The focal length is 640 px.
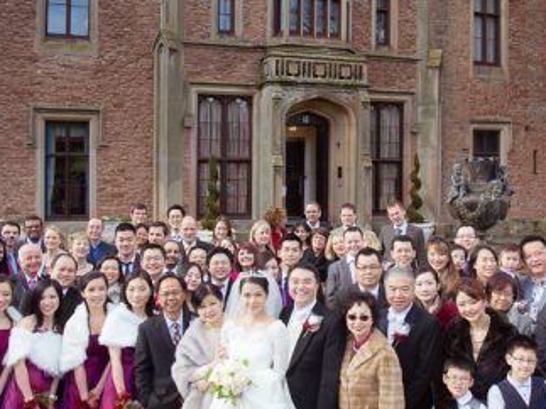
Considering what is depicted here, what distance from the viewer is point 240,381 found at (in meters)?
3.98

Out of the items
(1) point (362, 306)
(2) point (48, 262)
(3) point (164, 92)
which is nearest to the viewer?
(1) point (362, 306)

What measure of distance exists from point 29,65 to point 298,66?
244 inches

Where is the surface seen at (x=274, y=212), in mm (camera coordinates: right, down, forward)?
(50, 106, 9602)

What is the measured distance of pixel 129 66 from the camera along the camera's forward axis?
1570cm

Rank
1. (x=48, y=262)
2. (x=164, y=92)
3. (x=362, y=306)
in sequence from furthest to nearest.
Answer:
(x=164, y=92)
(x=48, y=262)
(x=362, y=306)

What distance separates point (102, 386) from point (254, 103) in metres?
11.8

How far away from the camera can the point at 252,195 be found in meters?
15.9

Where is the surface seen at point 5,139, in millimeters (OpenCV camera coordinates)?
(-6009, -1504, 15065)

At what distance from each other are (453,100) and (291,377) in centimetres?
1490

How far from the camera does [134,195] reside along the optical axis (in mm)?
15883

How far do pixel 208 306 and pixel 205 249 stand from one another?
2.54m

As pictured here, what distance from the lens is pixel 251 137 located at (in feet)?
52.3

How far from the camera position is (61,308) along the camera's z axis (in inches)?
189

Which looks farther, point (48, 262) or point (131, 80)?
point (131, 80)

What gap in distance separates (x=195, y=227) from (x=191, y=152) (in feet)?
25.1

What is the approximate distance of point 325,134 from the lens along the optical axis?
16996 millimetres

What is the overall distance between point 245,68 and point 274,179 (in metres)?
2.87

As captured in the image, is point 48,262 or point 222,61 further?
point 222,61

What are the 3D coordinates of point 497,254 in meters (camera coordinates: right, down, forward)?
(2.25, 0.50, 6.19)

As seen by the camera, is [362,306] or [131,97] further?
[131,97]

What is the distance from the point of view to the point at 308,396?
13.8 feet

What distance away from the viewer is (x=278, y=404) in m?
4.14
